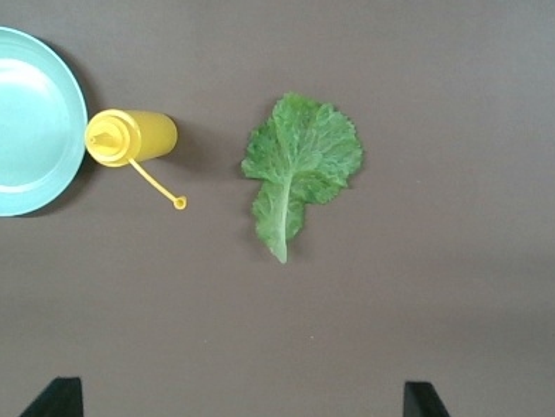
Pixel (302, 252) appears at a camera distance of 61 centimetres.
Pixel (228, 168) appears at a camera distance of 60 centimetres.
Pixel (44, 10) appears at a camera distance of 58 centimetres.
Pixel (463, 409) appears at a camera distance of 63 centimetres.
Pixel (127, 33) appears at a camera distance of 57 centimetres.
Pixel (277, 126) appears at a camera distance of 57 centimetres.
